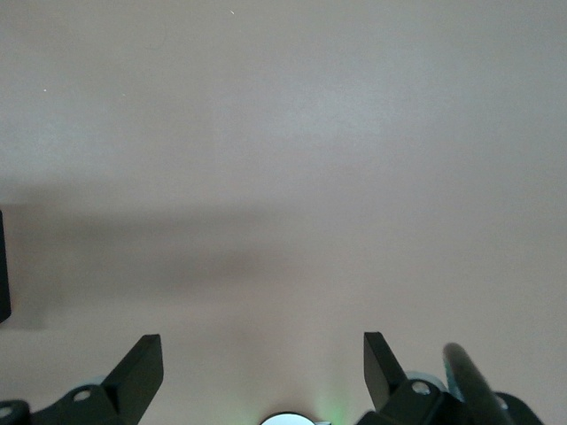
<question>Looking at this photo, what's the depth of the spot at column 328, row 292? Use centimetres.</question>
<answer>67.4 cm</answer>
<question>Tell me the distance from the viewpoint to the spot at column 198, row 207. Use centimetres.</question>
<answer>64.5 cm</answer>
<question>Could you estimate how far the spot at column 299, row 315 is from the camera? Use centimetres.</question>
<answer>68.2 cm</answer>
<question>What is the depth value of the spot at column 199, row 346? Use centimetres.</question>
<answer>69.3 cm</answer>
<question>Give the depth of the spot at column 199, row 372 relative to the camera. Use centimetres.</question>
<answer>70.3 cm</answer>
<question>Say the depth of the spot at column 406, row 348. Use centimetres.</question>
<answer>69.3 cm</answer>
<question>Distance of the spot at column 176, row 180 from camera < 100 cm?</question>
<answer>yes</answer>
